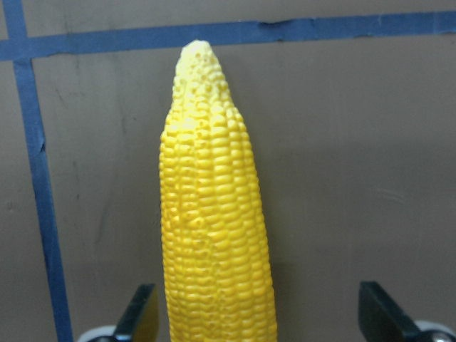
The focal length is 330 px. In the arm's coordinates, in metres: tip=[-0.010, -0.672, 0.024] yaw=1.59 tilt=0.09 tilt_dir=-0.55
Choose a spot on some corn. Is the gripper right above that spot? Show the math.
Corn: at (214, 228)
Spot straight below the gripper: (255, 290)
Offset right in the image ≈ -0.017 m
Offset up in the image ≈ 0.040 m
Image right, in the arm's axes = (cos(yaw), sin(yaw)) = (cos(1.59), sin(1.59)) = (-0.019, 1.000)
Image up, in the arm's axes = (-sin(yaw), cos(yaw)) = (-1.000, -0.019)
Move = offset right × image right + offset up × image up = -0.017 × (-0.019, 1.000) + 0.040 × (-1.000, -0.019) = (-0.040, -0.018) m
Target = tip + move = (-0.010, -0.672) + (-0.040, -0.018) = (-0.050, -0.690) m
Length of the move = √((-0.040)² + (-0.018)²) = 0.044 m
Lined up (within 0.02 m)? 0.044 ≥ 0.02, so no
